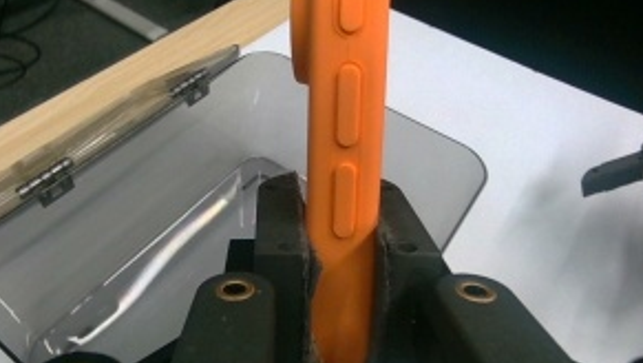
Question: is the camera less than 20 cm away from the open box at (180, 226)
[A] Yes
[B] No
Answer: B

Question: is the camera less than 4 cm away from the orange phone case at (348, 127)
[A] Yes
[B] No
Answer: B

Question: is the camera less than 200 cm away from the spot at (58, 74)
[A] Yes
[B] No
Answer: A

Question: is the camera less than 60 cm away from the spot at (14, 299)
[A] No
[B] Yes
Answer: B

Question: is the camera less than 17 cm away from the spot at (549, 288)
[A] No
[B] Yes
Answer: A

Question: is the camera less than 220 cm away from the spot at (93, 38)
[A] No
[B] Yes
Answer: B

